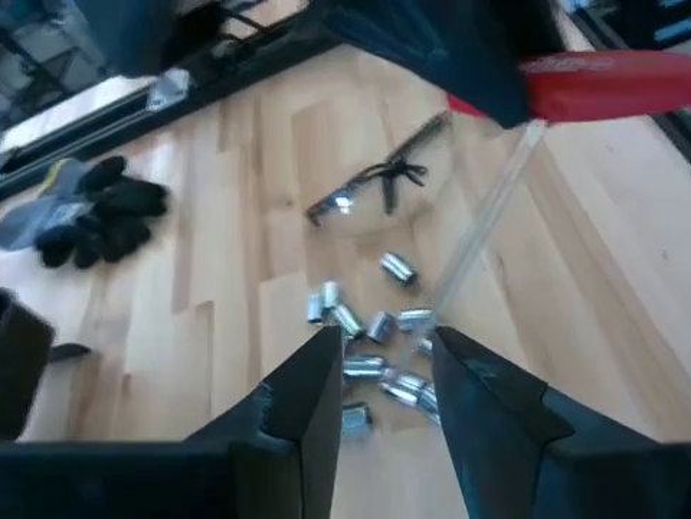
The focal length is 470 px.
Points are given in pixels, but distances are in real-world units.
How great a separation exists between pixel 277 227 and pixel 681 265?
29.6 cm

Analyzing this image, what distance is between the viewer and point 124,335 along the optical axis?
413 mm

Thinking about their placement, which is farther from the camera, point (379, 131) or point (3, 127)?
point (3, 127)

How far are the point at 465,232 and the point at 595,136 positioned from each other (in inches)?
4.67

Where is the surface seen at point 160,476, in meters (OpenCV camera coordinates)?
(-0.014, 0.017, 0.035)

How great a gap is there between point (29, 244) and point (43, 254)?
0.026 meters

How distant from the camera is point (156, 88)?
0.584m

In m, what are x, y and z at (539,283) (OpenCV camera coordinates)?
(0.124, 0.015, 0.297)

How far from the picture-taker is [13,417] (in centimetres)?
27.9

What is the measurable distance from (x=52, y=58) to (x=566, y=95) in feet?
11.843

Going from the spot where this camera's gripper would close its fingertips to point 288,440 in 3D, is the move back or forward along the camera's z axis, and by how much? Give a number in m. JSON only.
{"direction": "back", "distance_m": 0.051}

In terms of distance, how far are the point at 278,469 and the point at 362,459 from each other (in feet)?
0.837

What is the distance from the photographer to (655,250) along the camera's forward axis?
11.03 inches

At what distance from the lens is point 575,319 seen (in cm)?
27.7

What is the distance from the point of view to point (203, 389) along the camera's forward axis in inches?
13.81

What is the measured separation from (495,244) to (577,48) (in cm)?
20.2

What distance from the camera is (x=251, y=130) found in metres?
0.502

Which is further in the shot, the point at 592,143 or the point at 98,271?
the point at 98,271

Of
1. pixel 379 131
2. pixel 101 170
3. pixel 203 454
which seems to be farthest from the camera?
pixel 101 170

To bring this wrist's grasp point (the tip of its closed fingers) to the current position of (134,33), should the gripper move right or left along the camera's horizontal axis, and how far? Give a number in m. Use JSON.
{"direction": "left", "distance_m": 0.061}

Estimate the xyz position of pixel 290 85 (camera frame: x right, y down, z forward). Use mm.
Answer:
(-62, -193, 519)

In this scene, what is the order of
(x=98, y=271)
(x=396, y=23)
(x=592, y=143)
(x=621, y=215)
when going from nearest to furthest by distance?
(x=396, y=23)
(x=621, y=215)
(x=592, y=143)
(x=98, y=271)

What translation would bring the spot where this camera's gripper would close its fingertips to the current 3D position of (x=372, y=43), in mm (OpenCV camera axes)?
(-2, -89, 41)

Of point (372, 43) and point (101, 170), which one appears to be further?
point (101, 170)

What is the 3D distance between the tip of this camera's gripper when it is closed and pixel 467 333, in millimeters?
202

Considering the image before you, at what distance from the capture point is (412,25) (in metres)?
0.141

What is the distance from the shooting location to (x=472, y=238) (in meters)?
0.332
